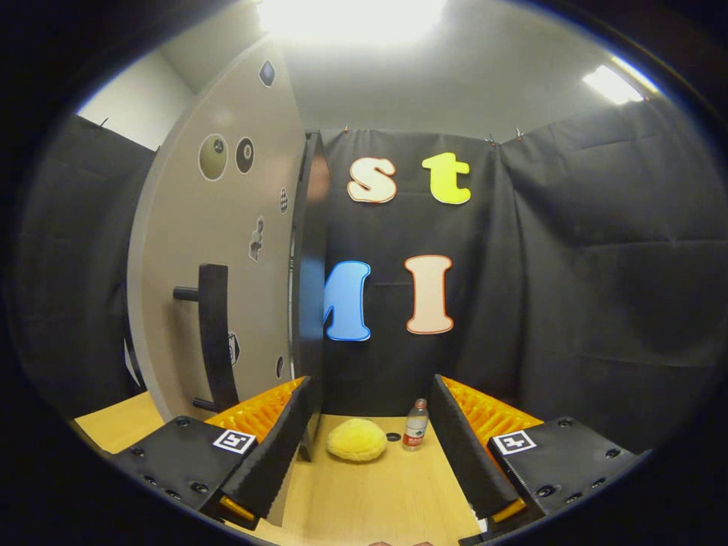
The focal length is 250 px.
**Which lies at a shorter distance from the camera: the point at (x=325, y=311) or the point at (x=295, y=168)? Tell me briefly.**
The point at (x=295, y=168) is closest.

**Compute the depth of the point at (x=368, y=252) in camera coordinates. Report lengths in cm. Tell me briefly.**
Roughly 77.6 cm.

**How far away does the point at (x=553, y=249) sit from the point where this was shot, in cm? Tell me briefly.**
It's roughly 55.8 cm from the lens.

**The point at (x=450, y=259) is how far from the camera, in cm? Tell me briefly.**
It's 75.6 cm away.

